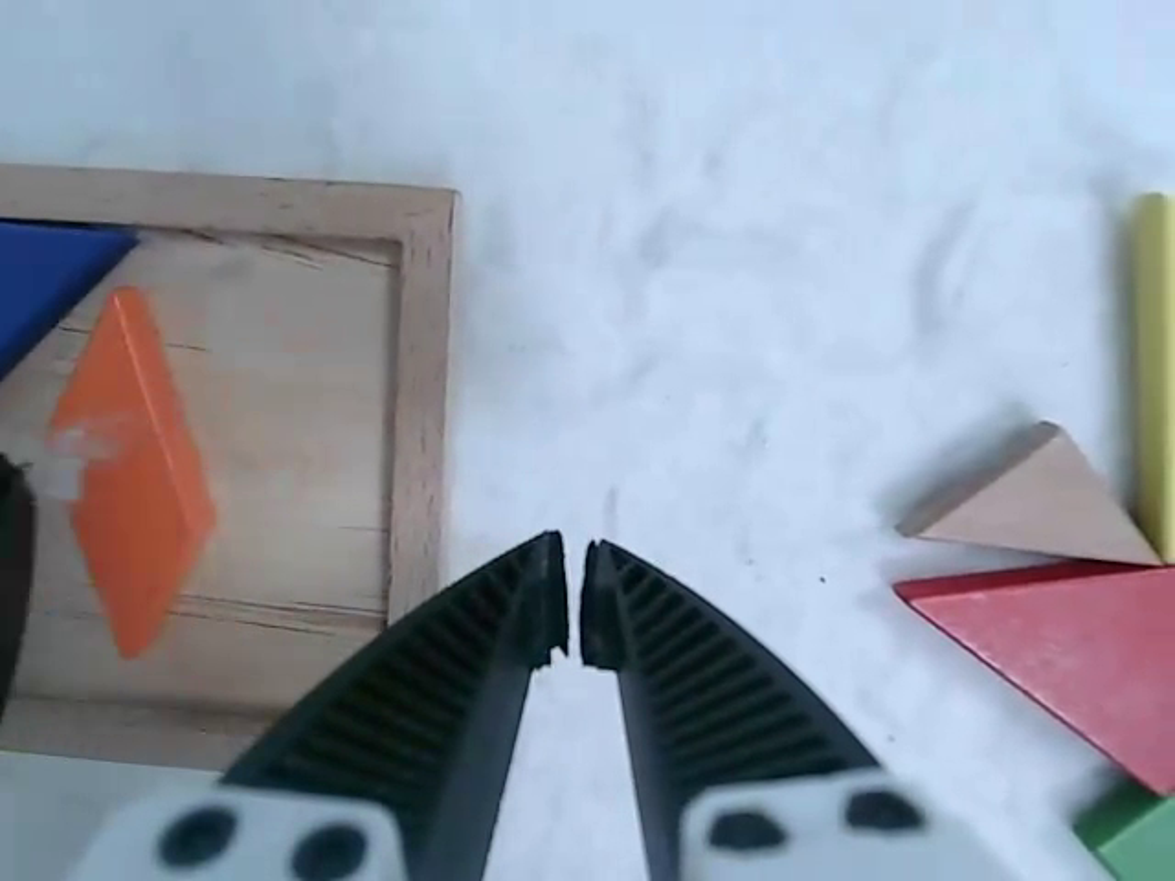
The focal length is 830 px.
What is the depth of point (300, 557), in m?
0.170
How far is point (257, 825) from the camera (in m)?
0.074
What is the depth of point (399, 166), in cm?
15.6
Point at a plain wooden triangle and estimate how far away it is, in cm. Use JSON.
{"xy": [1038, 505], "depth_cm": 15.1}
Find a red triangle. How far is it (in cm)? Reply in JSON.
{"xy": [1074, 650], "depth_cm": 15.7}
